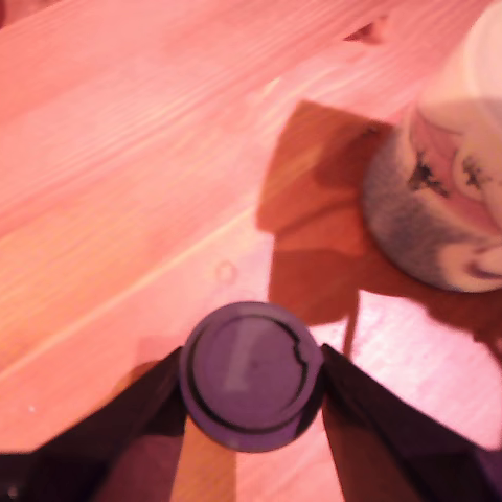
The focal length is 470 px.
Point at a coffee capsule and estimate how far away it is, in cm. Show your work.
Location: (249, 374)
Opposite edges: (251, 301), (251, 452)
Size in the image = 452 - 301 = 151 px
Real size ≈ 3.8 cm
Distance from the camera = focal length * real size / size in the image = 470 * 3.8 / 151 = 11.8 cm
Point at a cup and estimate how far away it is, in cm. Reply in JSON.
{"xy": [480, 178], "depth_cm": 14.7}
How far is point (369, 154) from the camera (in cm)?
22.4
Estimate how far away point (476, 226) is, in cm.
16.0
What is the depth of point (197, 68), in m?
0.231
